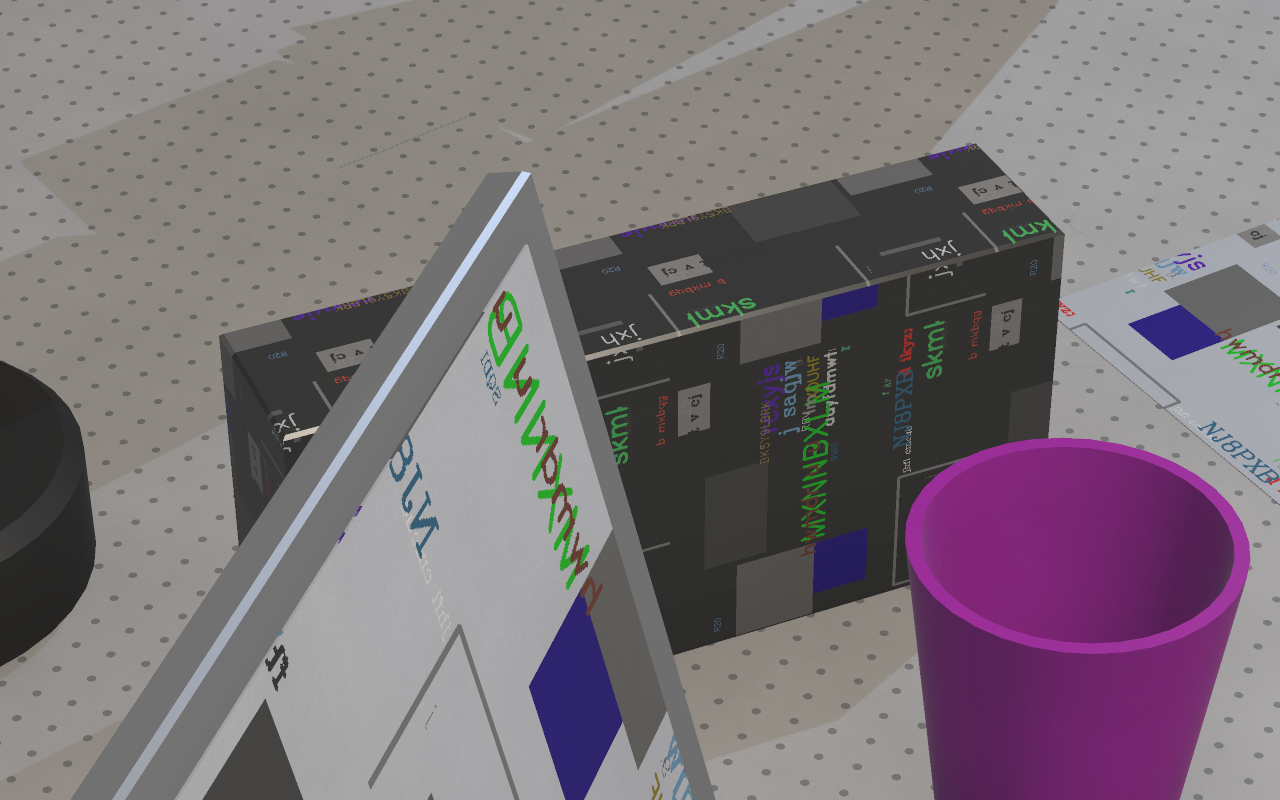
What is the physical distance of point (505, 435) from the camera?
1.819ft

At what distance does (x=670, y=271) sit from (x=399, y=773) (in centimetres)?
23.3

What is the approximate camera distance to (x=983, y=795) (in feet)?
2.25

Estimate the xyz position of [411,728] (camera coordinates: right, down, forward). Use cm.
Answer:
(-3.4, 4.9, 52.2)

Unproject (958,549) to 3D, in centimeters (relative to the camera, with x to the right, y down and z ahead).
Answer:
(6.4, 3.0, 70.0)

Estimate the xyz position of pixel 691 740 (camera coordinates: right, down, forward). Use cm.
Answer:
(0.9, 6.1, 62.5)

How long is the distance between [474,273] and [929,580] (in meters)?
0.15

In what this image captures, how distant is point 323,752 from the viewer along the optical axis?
0.50 m

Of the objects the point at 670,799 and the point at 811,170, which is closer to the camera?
the point at 670,799

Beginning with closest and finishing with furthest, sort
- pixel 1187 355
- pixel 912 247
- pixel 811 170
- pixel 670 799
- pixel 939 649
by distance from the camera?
pixel 670 799
pixel 939 649
pixel 912 247
pixel 1187 355
pixel 811 170

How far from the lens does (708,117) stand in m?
0.94

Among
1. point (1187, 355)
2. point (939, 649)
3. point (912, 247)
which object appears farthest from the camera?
point (1187, 355)

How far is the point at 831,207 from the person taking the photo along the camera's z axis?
29.59 inches

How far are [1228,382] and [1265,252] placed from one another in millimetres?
58

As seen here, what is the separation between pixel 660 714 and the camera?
61.1 cm

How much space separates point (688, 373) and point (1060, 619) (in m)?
0.09

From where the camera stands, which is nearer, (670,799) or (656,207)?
(670,799)

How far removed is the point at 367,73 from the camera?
964 mm

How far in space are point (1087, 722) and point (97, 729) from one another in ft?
0.72

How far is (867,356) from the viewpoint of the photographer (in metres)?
0.74

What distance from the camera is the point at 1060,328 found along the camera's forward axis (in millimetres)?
865

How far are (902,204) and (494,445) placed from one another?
0.730 feet
